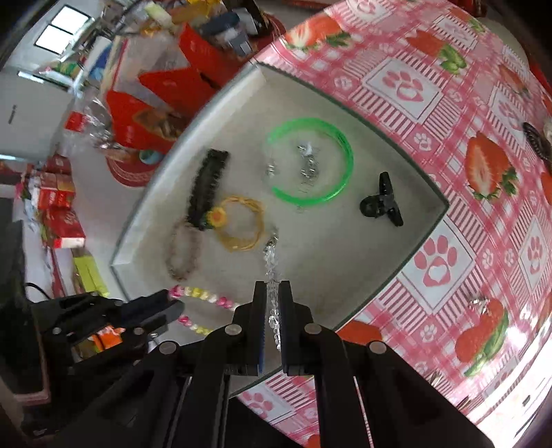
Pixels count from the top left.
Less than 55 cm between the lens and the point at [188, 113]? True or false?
True.
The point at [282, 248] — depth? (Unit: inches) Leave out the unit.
7.0
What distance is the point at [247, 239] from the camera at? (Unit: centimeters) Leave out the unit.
18.8
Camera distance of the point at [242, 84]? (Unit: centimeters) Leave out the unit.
16.8
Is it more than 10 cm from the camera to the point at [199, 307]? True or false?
True.
